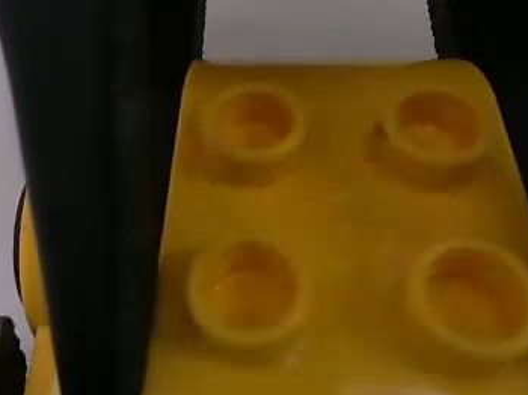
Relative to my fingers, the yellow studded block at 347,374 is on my right.
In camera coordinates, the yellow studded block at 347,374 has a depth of 4.7 cm.
